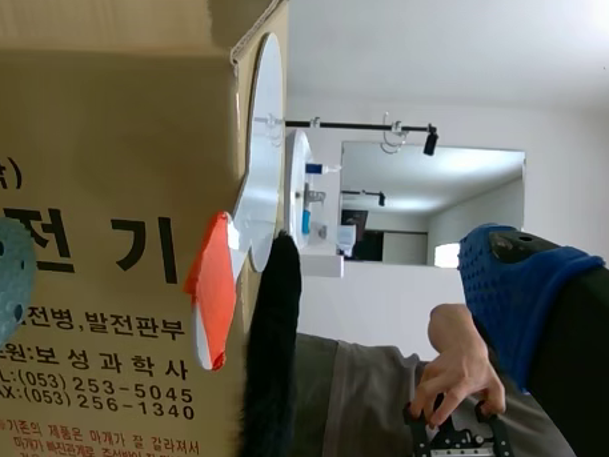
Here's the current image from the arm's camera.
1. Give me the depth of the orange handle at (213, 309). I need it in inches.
The estimated depth of the orange handle at (213, 309) from the camera is 4.2 in.
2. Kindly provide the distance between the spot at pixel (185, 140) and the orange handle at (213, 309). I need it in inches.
Between the spot at pixel (185, 140) and the orange handle at (213, 309), the distance is 1.5 in.
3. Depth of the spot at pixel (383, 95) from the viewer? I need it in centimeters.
The z-distance from the camera to the spot at pixel (383, 95) is 252.9 cm.
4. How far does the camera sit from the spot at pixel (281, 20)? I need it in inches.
From where the picture was taken, the spot at pixel (281, 20) is about 6.8 in away.
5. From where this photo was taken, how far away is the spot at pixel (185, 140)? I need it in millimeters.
Relative to the camera, the spot at pixel (185, 140) sits at a depth of 117 mm.
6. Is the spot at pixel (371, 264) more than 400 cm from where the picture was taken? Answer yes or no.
no
